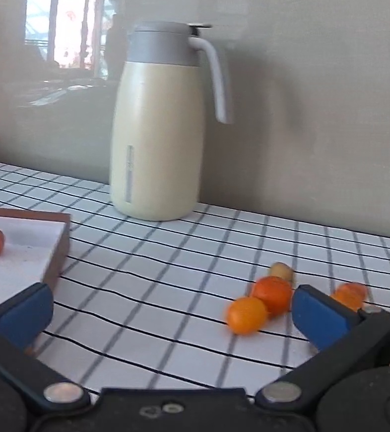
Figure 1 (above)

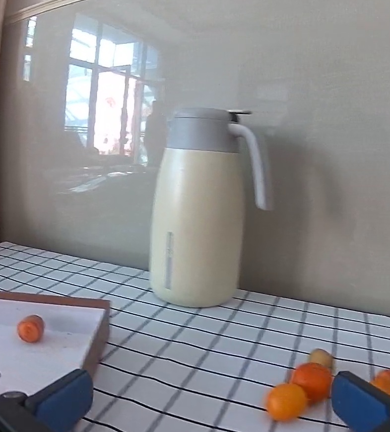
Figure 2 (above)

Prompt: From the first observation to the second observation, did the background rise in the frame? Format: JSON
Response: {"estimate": "no"}

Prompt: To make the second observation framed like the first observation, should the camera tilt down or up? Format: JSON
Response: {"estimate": "down"}

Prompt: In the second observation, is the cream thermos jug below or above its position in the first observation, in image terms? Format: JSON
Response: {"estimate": "below"}

